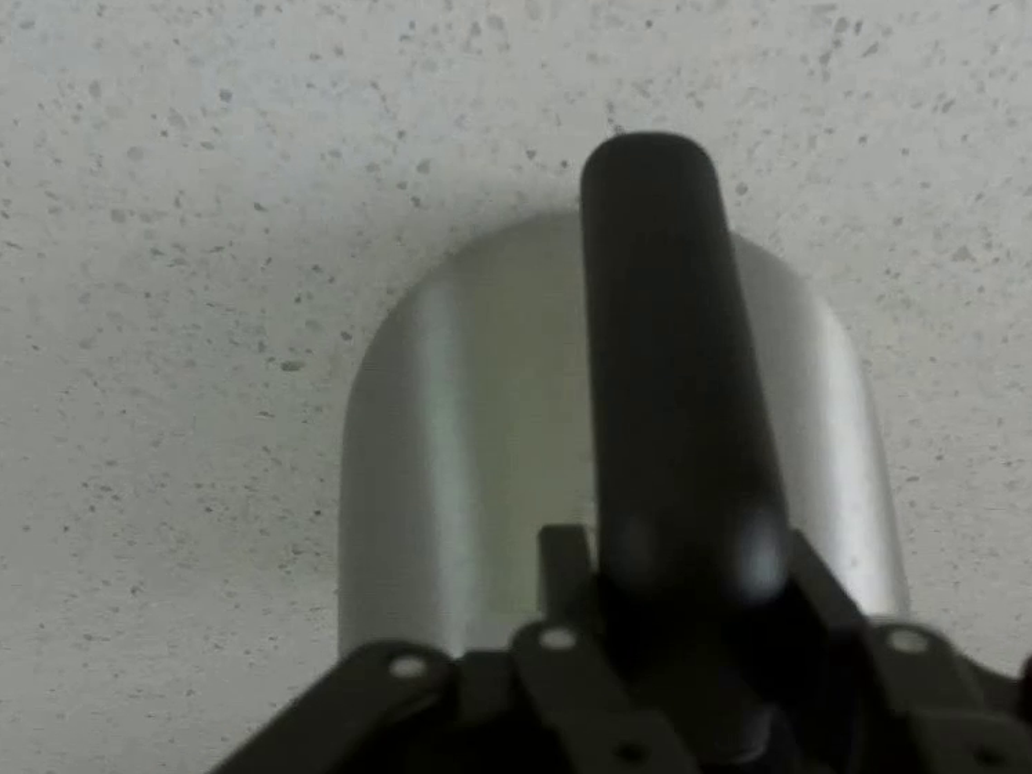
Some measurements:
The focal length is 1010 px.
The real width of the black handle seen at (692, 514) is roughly 26 millimeters.
